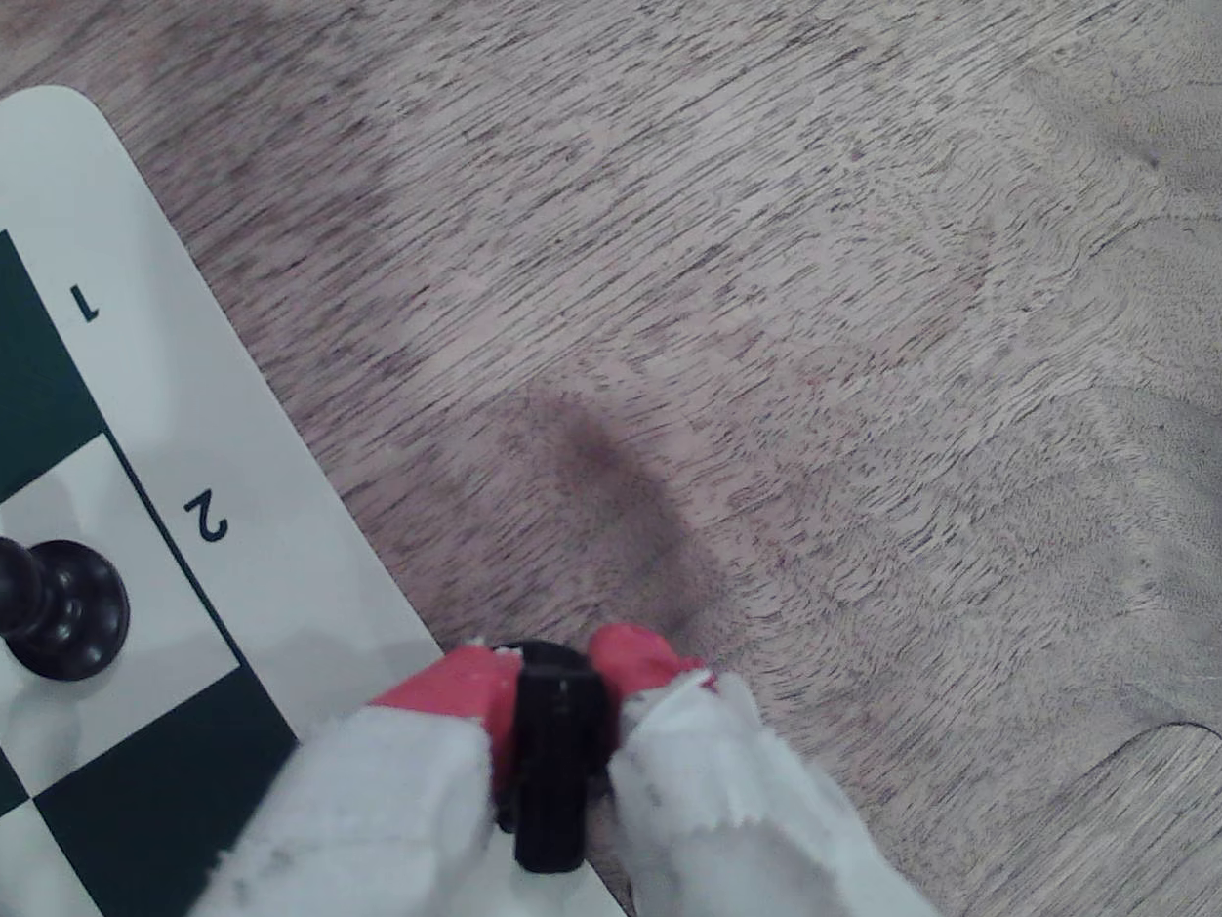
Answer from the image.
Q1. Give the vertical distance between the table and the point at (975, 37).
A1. 0.000 metres

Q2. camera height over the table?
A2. 0.157 metres

